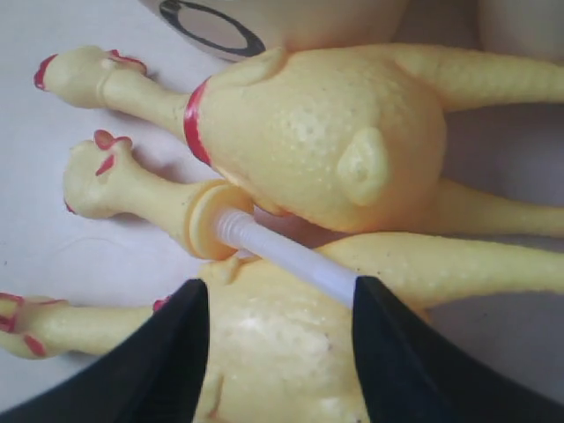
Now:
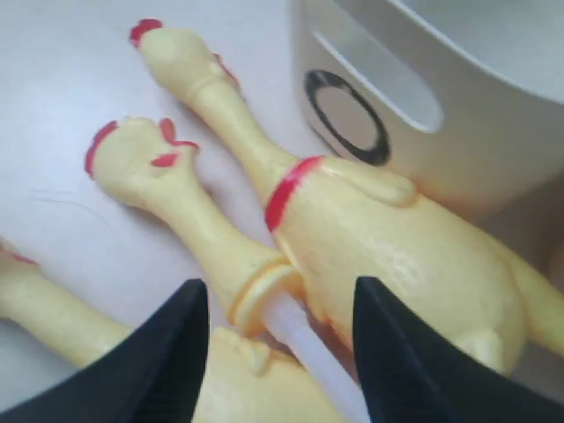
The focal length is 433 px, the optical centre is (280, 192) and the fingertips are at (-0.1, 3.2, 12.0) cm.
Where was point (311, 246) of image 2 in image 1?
[230, 158]
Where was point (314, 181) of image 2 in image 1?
[207, 104]
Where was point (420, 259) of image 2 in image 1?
[297, 109]
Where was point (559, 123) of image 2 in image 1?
out of view
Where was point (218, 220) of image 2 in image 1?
[156, 185]
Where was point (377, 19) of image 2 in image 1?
out of view
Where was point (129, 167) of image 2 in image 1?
[83, 187]
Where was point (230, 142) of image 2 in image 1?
[146, 116]
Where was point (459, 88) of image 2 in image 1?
out of view
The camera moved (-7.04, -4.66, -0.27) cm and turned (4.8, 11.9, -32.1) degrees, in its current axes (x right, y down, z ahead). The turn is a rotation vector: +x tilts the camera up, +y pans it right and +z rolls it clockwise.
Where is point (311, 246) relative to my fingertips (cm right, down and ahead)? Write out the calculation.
In image 1: (230, 158)
Lens distortion: small
Without the rotation = (230, 158) rotated by (-4.8, -11.9, 32.1) degrees = (158, 145)
Disparity in x = 158 − 311 = -153 px
Pixels from centre = 158 − 280 = -122 px
Depth = (focal length × move right − pixels from centre × move ahead) / disparity = (433 × (-7.04) − (-122) × (-0.27)) / (-153) = (-3048.32 − 32.94) / (-153) = -3081.26 / (-153) = 20.1 cm
Right of the camera = (x − centre x) × depth / focal length = (311 − 280) × 20.1 / 433 = 1.4 cm
Down from the camera = (y − centre y) × depth / focal length = (246 − 192) × 20.1 / 433 = 2.5 cm
Offset = (right, down, depth) − fingertips = (1.4, 2.5, 20.1) − (-0.1, 3.2, 12.0) = (1.5, -0.7, 8.1) cm
Between the fingers? no
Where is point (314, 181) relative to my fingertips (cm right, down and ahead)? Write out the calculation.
In image 1: (207, 104)
Lens distortion: small
Without the rotation = (207, 104) rotated by (-4.8, -11.9, 32.1) degrees = (168, 86)
Disparity in x = 168 − 314 = -146 px
Pixels from centre = 168 − 280 = -112 px
Depth = (focal length × move right − pixels from centre × move ahead) / disparity = (433 × (-7.04) − (-112) × (-0.27)) / (-146) = (-3048.32 − 30.24) / (-146) = -3078.56 / (-146) = 21.1 cm
Right of the camera = (x − centre x) × depth / focal length = (314 − 280) × 21.1 / 433 = 1.7 cm
Down from the camera = (y − centre y) × depth / focal length = (181 − 192) × 21.1 / 433 = -0.5 cm
Offset = (right, down, depth) − fingertips = (1.7, -0.5, 21.1) − (-0.1, 3.2, 12.0) = (1.8, -3.7, 9.1) cm
Between the fingers? no
